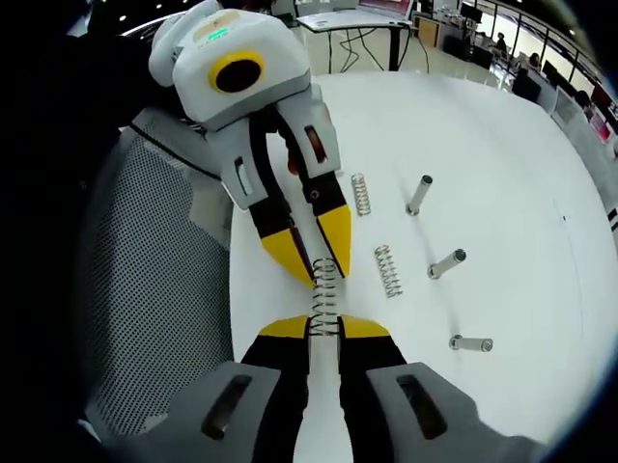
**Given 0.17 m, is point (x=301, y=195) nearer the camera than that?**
no

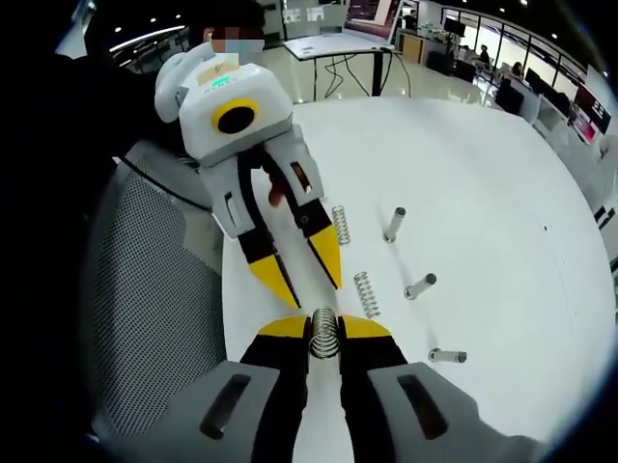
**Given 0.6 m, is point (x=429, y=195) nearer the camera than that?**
yes

